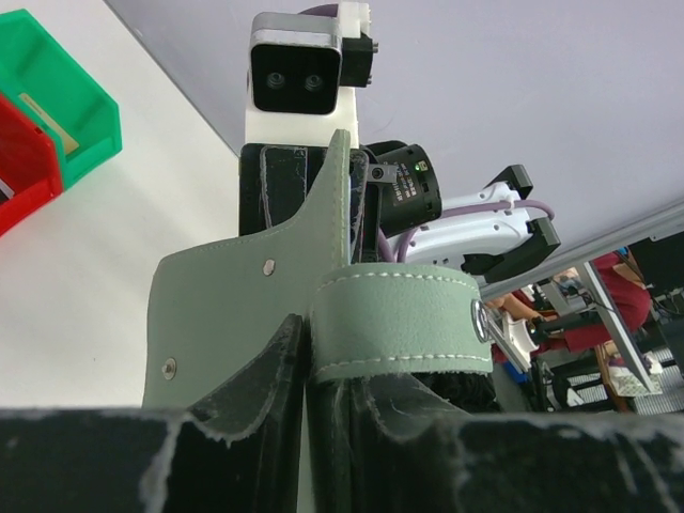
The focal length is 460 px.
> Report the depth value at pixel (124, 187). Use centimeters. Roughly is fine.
Its depth is about 62 cm.
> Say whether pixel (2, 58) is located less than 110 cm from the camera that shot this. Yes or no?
yes
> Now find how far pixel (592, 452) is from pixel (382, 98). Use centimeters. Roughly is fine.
The distance is about 84 cm.
